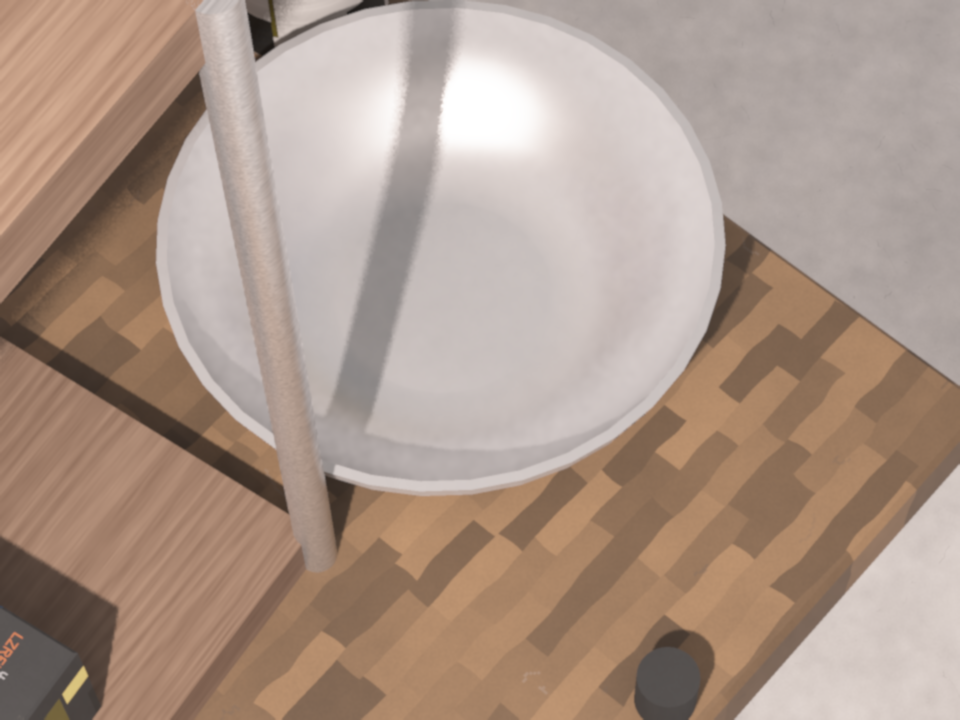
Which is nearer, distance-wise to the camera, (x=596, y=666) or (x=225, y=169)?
(x=225, y=169)

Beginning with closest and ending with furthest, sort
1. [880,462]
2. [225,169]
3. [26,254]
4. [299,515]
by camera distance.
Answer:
[26,254]
[225,169]
[299,515]
[880,462]

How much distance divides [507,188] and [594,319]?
0.052m

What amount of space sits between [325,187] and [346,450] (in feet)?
0.304

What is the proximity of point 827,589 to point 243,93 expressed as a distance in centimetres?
28.0

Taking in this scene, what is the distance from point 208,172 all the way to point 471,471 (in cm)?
12.0

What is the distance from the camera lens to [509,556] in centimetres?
70.5

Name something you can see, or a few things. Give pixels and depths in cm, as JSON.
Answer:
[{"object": "cap", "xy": [666, 685], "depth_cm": 66.8}]

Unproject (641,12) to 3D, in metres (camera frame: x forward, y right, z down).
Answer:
(1.768, 0.115, -0.247)

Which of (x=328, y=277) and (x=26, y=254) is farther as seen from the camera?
(x=328, y=277)

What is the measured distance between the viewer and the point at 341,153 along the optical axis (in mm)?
755

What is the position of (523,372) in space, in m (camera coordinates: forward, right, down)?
(0.727, 0.013, 0.004)

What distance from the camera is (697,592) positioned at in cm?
69.9

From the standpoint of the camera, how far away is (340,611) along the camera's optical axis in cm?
69.8

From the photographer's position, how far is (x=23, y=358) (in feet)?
2.352

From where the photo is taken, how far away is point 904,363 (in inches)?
28.79

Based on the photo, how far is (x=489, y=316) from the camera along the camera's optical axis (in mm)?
736

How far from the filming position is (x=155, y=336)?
0.739 meters
